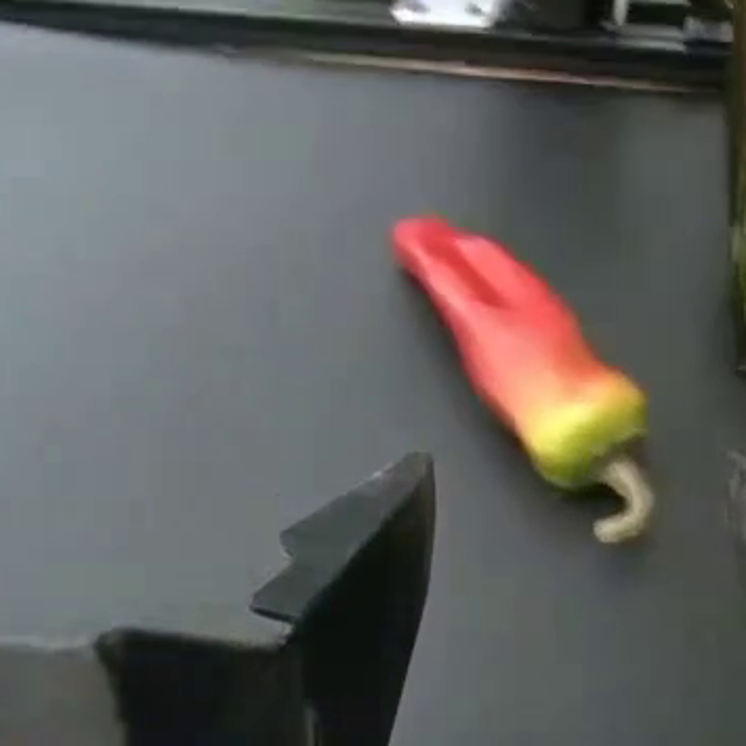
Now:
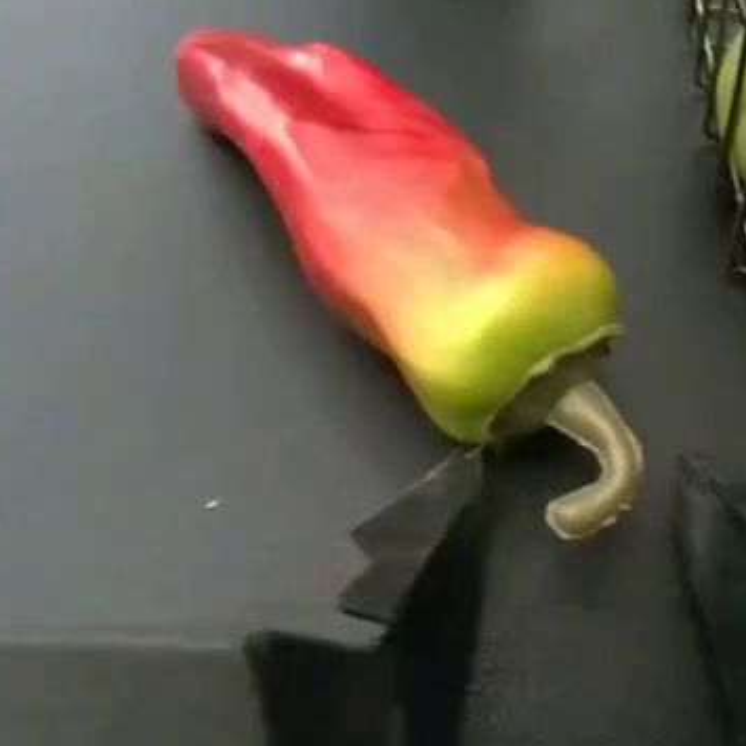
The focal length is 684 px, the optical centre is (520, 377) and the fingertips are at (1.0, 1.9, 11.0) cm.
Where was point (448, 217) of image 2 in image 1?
[553, 363]
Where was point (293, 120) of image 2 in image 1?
[465, 297]
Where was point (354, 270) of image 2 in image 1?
[500, 389]
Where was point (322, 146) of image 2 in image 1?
[482, 314]
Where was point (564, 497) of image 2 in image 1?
[603, 519]
